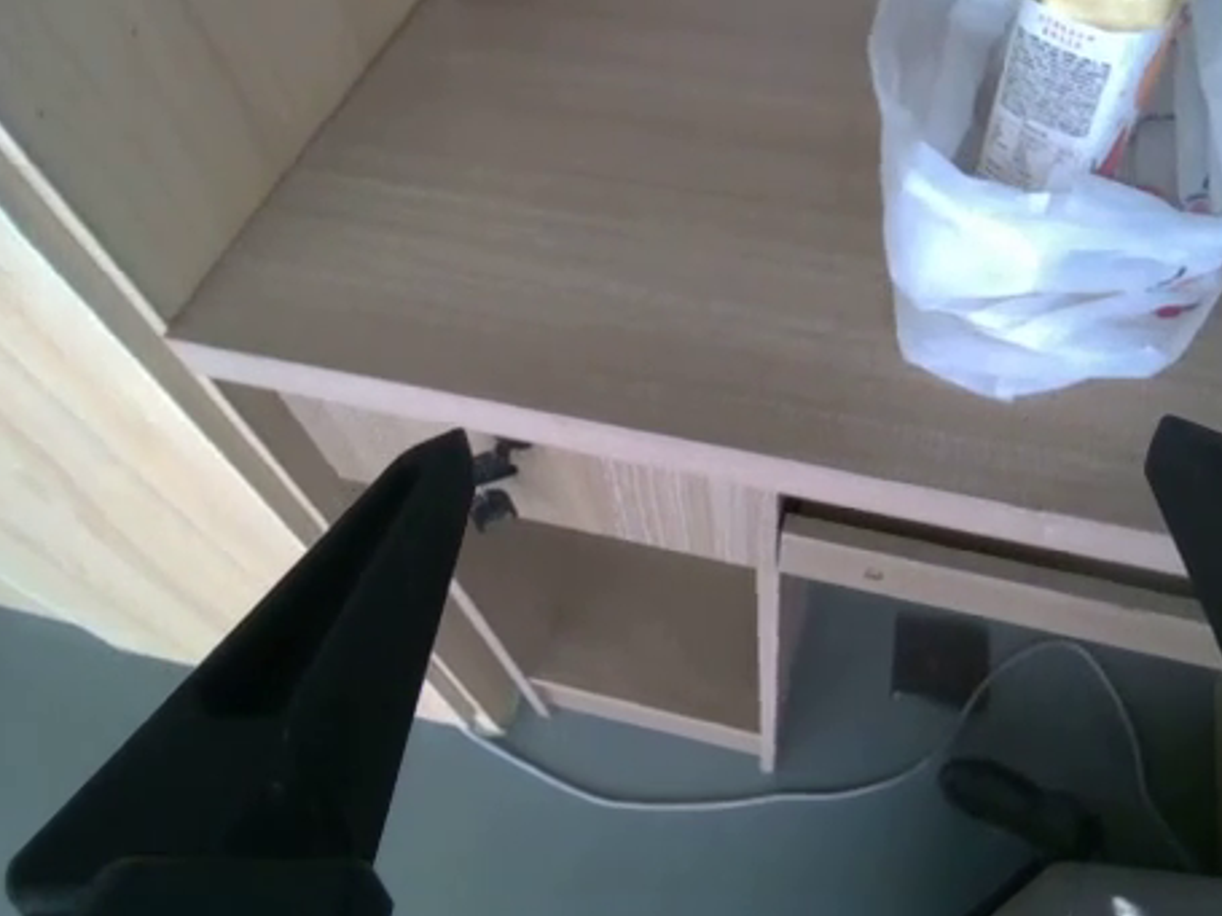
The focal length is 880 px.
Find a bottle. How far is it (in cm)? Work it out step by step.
Position in the image: (1086, 49)
Edges: (1004, 64), (1142, 101)
Size in the image = sqrt((1142 - 1004)^2 + (101 - 64)^2) = 143 px
Physical size: about 5.9 cm
Depth = focal length * physical size / size in the image = 880 * 5.9 / 143 = 36.3 cm
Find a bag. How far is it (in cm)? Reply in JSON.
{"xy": [1056, 286], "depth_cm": 34.9}
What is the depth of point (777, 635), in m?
0.622
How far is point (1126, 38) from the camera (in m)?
0.340
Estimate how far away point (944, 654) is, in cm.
103.3
